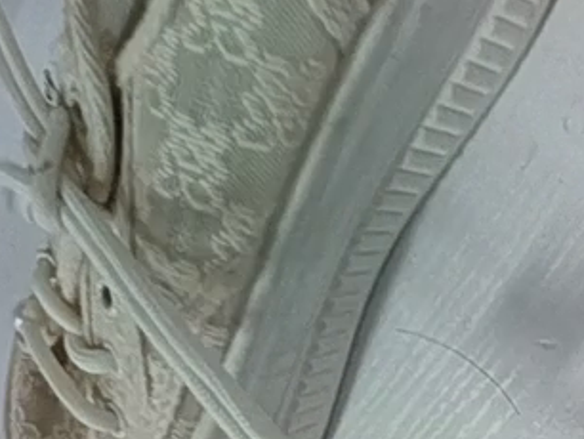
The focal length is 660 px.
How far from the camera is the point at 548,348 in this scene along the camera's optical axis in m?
0.12

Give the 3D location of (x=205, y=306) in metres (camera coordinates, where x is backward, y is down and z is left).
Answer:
(-0.116, 0.016, 0.015)

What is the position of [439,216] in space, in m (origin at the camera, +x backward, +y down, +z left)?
(-0.142, 0.000, -0.032)

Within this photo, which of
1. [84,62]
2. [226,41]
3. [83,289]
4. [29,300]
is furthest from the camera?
[29,300]

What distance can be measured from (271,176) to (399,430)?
0.08 meters

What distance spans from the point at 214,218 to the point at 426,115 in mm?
46

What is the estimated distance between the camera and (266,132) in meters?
0.10

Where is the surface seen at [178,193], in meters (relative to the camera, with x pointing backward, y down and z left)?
(-0.110, -0.004, 0.019)

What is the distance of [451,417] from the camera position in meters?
0.14

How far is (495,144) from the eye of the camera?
0.13 metres

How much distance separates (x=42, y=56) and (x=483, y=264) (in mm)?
229

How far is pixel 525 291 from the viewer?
128 millimetres

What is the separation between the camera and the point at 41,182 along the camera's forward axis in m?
0.12

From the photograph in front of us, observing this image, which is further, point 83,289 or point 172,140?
point 83,289

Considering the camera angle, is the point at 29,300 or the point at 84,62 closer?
the point at 84,62

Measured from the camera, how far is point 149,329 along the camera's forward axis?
0.12 metres

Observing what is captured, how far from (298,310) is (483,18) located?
0.217 feet

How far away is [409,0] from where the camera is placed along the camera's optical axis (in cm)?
10.0

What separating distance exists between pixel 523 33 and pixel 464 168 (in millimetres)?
32

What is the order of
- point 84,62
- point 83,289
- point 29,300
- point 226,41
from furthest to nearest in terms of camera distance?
point 29,300
point 83,289
point 84,62
point 226,41

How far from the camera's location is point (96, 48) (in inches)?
4.64
